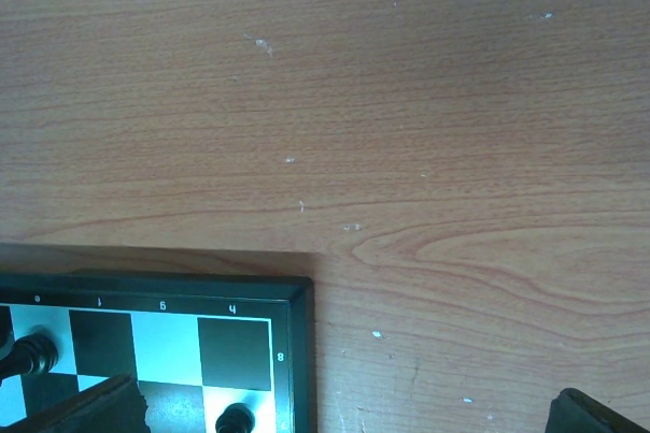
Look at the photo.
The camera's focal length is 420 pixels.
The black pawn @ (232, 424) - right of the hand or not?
no
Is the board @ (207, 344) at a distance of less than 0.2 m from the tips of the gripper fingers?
yes
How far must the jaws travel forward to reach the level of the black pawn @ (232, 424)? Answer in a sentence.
Along where the gripper points, the separation between its tips and the black pawn @ (232, 424) is 0.058 m.
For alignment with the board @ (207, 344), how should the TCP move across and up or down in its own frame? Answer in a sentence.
In the gripper's frame, pointing the fingers straight at the board @ (207, 344) calls for a shift of 0.061 m left and 0.039 m down.
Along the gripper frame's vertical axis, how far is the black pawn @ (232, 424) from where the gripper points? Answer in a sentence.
For the arm to point straight at the black pawn @ (232, 424), its up/down shift in the gripper frame is 0.070 m down.
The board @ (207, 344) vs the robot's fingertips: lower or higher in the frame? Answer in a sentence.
The board @ (207, 344) is higher in the frame.
